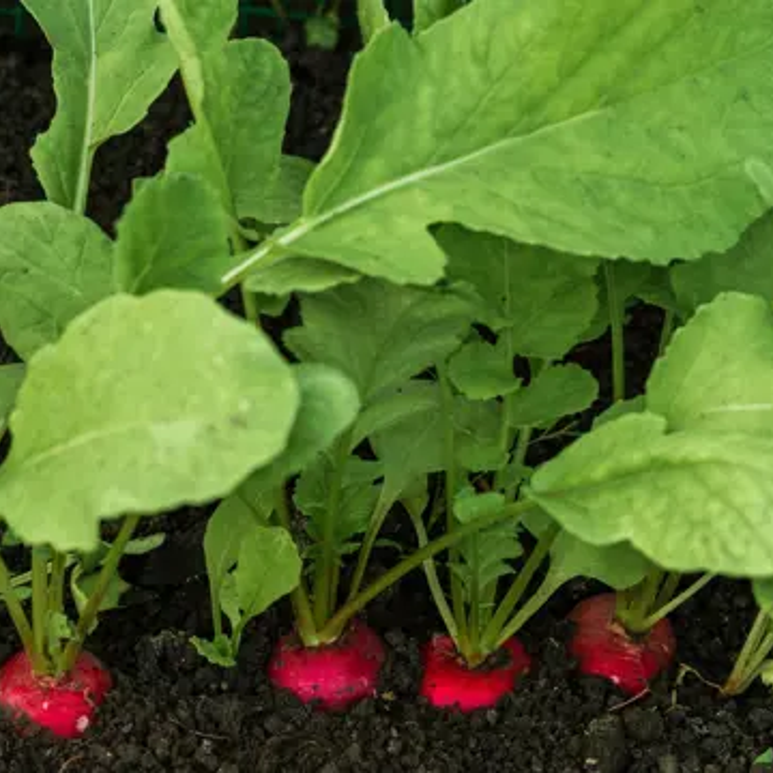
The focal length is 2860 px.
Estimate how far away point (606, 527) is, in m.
0.59
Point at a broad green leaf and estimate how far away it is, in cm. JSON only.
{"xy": [720, 499], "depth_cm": 57.6}
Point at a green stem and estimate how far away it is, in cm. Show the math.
Location: (417, 563)
Opposite edges: (318, 632), (531, 501)
Apparent size = √((531 - 318)² + (632 - 501)²) = 250 px
Actual size ≈ 6.0 cm
Distance = focal length × actual size / apparent size = 2860 × 6.0 / 250 = 68.6 cm
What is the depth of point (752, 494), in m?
0.57
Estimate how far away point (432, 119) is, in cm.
62.7
